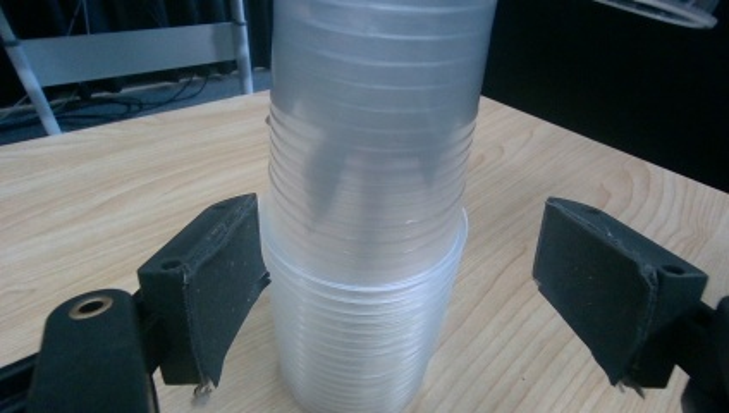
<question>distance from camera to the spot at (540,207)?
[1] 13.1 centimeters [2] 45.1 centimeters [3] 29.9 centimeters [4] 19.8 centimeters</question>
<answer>3</answer>
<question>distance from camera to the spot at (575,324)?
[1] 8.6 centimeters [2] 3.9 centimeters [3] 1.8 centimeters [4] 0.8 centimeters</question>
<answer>1</answer>
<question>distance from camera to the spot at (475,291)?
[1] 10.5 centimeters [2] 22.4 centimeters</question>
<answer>2</answer>
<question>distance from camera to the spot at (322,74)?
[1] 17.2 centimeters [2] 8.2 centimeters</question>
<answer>2</answer>
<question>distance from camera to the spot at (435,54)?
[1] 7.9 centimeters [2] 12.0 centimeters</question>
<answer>1</answer>
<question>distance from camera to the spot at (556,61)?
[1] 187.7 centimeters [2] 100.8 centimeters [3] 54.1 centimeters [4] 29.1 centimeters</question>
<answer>2</answer>
